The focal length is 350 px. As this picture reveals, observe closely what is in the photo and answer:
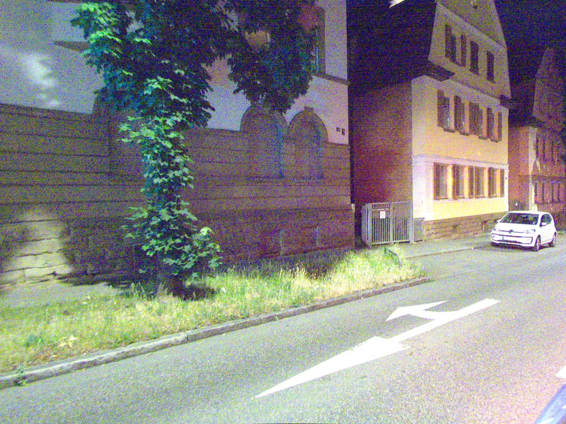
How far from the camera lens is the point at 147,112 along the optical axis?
4890 millimetres

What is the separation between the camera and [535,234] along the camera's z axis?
1283 cm

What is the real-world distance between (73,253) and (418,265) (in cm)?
706

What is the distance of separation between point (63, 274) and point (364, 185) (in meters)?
13.3

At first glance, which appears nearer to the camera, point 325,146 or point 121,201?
point 121,201

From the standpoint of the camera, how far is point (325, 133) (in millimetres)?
10677

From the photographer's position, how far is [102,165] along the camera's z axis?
6.91 meters

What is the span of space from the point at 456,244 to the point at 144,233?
12.1 meters

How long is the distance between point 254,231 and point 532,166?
2214 centimetres

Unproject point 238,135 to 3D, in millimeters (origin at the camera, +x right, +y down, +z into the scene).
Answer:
(-1091, -1834, 8767)

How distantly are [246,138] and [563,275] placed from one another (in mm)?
8100

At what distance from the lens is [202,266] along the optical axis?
26.6 ft

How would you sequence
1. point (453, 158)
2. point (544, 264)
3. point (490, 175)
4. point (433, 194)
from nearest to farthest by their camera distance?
1. point (544, 264)
2. point (433, 194)
3. point (453, 158)
4. point (490, 175)

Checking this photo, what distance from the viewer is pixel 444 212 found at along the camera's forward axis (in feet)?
50.3

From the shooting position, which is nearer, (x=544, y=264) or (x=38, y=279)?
(x=38, y=279)

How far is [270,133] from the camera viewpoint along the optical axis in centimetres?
958

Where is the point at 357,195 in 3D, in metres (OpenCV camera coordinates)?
(3.73, -0.80, 17.31)

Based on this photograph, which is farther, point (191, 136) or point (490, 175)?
point (490, 175)

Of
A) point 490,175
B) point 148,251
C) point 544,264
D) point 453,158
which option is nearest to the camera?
point 148,251

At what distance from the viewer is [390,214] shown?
509 inches

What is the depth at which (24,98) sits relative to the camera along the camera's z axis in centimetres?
621

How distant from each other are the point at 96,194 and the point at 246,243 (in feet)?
11.5

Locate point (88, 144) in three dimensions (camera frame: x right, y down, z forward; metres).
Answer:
(-3.66, -1.23, 6.76)
